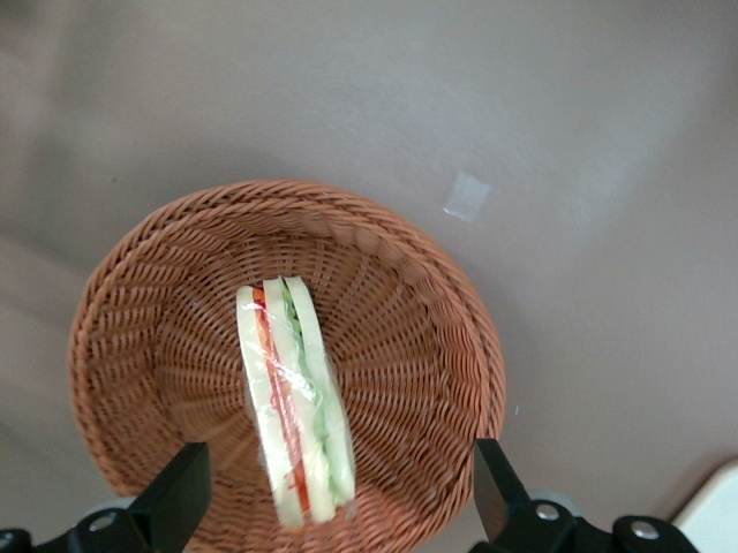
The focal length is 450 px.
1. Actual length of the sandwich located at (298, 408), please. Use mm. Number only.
150
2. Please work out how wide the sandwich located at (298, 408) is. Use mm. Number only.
49
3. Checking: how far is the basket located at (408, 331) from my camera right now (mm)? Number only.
334
